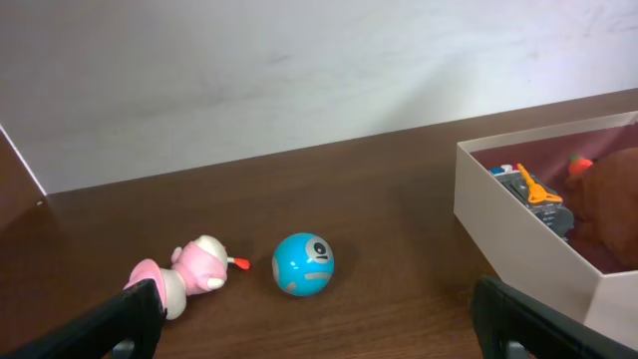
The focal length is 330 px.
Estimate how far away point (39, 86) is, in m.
0.56
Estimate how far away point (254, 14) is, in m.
0.52
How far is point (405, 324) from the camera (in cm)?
27.3
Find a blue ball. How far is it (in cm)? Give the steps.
Location: (303, 264)
Opposite edges: (303, 232), (303, 296)
Apparent size = 296 − 232 = 64 px
Actual size ≈ 5.7 cm
Distance from the camera = focal length × actual size ÷ apparent size = 330 × 5.7 ÷ 64 = 29.4 cm
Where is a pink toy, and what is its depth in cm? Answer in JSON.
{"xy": [184, 284], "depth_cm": 31.6}
